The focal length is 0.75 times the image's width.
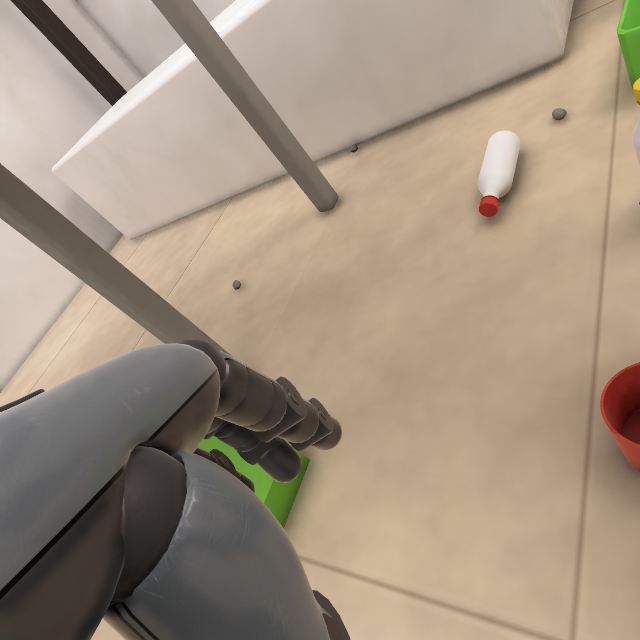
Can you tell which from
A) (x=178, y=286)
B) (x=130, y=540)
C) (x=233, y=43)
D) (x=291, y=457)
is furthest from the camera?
(x=178, y=286)

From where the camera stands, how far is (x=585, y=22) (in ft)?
3.416

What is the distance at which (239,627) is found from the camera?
0.080 metres

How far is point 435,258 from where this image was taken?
2.783 ft

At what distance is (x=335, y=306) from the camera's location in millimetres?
938

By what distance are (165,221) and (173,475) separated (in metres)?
2.050

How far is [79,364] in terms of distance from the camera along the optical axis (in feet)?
5.258

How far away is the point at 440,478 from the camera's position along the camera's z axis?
1.918 ft

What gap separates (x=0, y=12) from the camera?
208.3 centimetres

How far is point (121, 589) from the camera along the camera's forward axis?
7.6 cm

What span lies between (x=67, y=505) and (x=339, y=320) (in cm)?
84.1

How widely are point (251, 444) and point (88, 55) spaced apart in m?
2.487

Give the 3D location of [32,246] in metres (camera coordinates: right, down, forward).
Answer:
(-1.232, -0.315, 2.090)

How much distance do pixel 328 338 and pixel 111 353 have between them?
89.2 centimetres

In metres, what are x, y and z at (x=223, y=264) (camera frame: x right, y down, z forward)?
(-0.277, -0.160, 1.402)

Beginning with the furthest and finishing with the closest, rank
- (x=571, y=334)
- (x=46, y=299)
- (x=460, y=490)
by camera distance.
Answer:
1. (x=46, y=299)
2. (x=571, y=334)
3. (x=460, y=490)

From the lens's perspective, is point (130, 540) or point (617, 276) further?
point (617, 276)

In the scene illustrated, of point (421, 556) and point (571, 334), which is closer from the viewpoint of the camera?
point (421, 556)

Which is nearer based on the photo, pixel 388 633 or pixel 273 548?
pixel 273 548

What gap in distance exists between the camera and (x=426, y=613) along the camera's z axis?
500 mm

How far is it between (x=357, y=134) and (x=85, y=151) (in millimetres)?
1092

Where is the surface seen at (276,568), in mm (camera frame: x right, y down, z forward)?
(-8, 44, 86)

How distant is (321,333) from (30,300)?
168.9 centimetres
